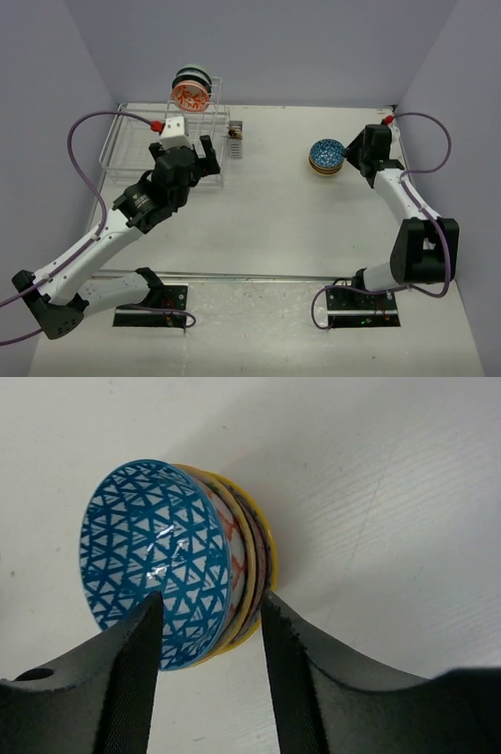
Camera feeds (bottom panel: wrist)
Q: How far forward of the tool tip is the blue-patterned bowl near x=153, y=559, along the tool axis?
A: around 3.4 inches
